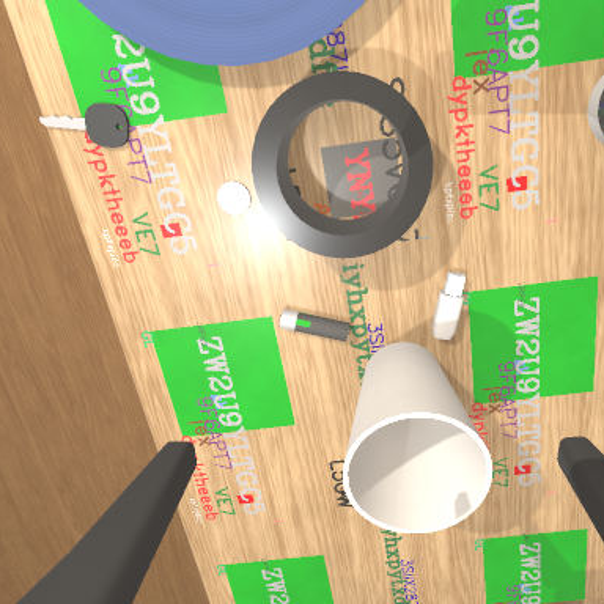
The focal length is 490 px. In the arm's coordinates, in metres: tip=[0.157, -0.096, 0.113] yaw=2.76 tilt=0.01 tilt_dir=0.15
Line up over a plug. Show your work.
Plug: at (449, 307)
Spot straight below the gripper: (368, 244)
Gap right in the image: about 0.058 m
Gap up in the image: about -0.055 m
Image right, in the arm's axes = (cos(yaw), sin(yaw)) = (cos(2.76), sin(2.76)) = (-0.928, 0.372)
Image up, in the arm's axes = (-sin(yaw), cos(yaw)) = (-0.372, -0.928)
Move = gap right * image right + gap up * image up = 0.058 * (-0.928, 0.372) + (-0.055) * (-0.372, -0.928) = (-0.033, 0.073) m
Goal = tip + move = (0.157, -0.096) + (-0.033, 0.073) = (0.124, -0.023) m
Distance to move = sqrt((-0.033)^2 + 0.073^2) = 0.080 m
Lined up before moving (within 0.02 m)? 0.080 >= 0.02, so no
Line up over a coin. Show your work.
Coin: at (233, 197)
Spot straight below the gripper: (368, 244)
Gap right in the image: about -0.091 m
Gap up in the image: about 0.022 m
Image right, in the arm's axes = (cos(yaw), sin(yaw)) = (cos(2.76), sin(2.76)) = (-0.928, 0.372)
Image up, in the arm's axes = (-sin(yaw), cos(yaw)) = (-0.372, -0.928)
Move = gap right * image right + gap up * image up = -0.091 * (-0.928, 0.372) + 0.022 * (-0.372, -0.928) = (0.076, -0.054) m
Goal = tip + move = (0.157, -0.096) + (0.076, -0.054) = (0.233, -0.150) m
Distance to move = sqrt(0.076^2 + (-0.054)^2) = 0.093 m
Lined up before moving (within 0.02 m)? 0.093 >= 0.02, so no
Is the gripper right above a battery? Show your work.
Battery: at (313, 324)
Spot straight below the gripper: (368, 244)
Gap right in the image: about -0.039 m
Gap up in the image: about -0.067 m
Image right, in the arm's axes = (cos(yaw), sin(yaw)) = (cos(2.76), sin(2.76)) = (-0.928, 0.372)
Image up, in the arm's axes = (-sin(yaw), cos(yaw)) = (-0.372, -0.928)
Move = gap right * image right + gap up * image up = -0.039 * (-0.928, 0.372) + (-0.067) * (-0.372, -0.928) = (0.061, 0.048) m
Goal = tip + move = (0.157, -0.096) + (0.061, 0.048) = (0.218, -0.048) m
Distance to move = sqrt(0.061^2 + 0.048^2) = 0.078 m
Lined up (within 0.02 m)? 0.078 >= 0.02, so no
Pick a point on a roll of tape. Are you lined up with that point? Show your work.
Roll of tape: at (287, 195)
Spot straight below the gripper: (368, 244)
Gap right in the image: about -0.049 m
Gap up in the image: about 0.028 m
Image right, in the arm's axes = (cos(yaw), sin(yaw)) = (cos(2.76), sin(2.76)) = (-0.928, 0.372)
Image up, in the arm's axes = (-sin(yaw), cos(yaw)) = (-0.372, -0.928)
Move = gap right * image right + gap up * image up = -0.049 * (-0.928, 0.372) + 0.028 * (-0.372, -0.928) = (0.035, -0.044) m
Goal = tip + move = (0.157, -0.096) + (0.035, -0.044) = (0.192, -0.140) m
Distance to move = sqrt(0.035^2 + (-0.044)^2) = 0.056 m
Lined up (within 0.02 m)? 0.056 >= 0.02, so no
